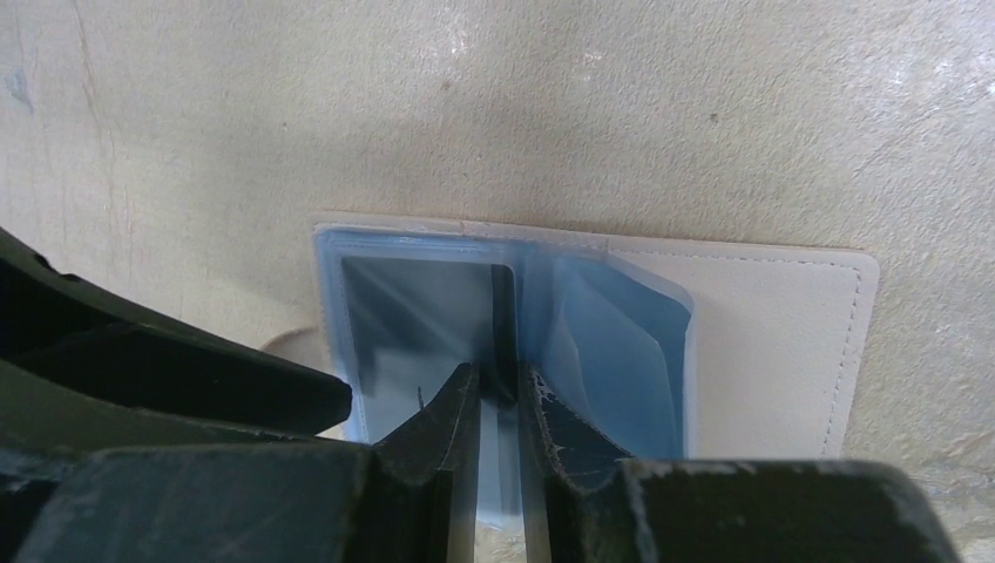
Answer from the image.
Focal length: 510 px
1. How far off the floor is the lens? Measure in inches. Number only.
5.0
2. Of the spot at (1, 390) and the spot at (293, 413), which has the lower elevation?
spot at (293, 413)
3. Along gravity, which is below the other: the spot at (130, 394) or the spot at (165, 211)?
spot at (165, 211)
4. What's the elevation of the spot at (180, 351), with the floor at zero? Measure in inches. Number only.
2.4
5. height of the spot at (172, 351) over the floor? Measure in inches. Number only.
2.4
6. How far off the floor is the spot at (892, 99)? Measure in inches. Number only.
0.0
